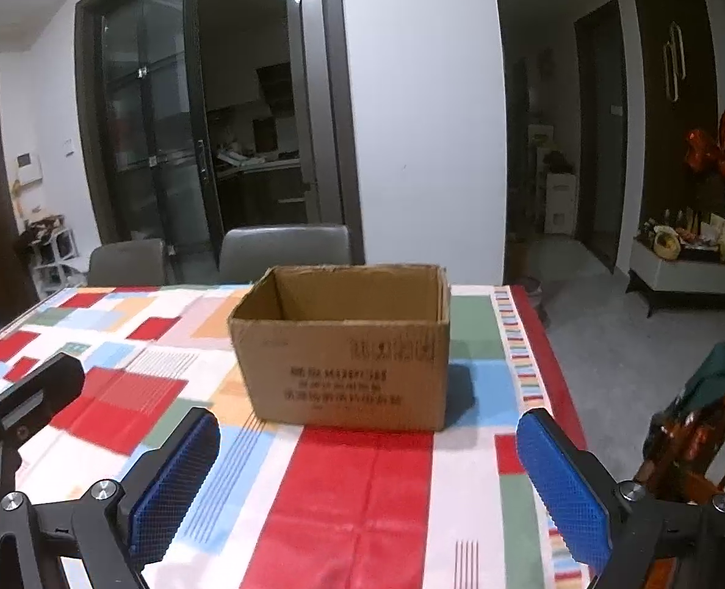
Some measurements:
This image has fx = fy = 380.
**Question:** The spot at (129,34) or the spot at (509,415): which one is nearer the camera?
**Answer:** The spot at (509,415)

**Question:** The spot at (577,434) or the spot at (479,582): which one is nearer the camera?
**Answer:** The spot at (479,582)

**Question:** The spot at (293,439) or the spot at (89,77): which one is nearer the camera?
**Answer:** The spot at (293,439)

**Question:** Taking depth into account, what's the distance between the spot at (89,77) and the spot at (293,439)?
**Answer:** 229.6 cm

